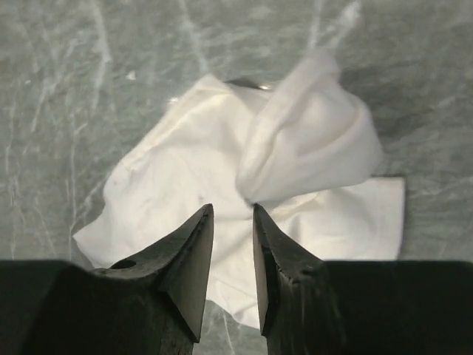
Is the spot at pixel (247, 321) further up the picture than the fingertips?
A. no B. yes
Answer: A
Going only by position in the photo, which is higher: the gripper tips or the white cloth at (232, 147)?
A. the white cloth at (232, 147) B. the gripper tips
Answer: A
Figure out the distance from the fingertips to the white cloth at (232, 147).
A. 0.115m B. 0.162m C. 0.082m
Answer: A
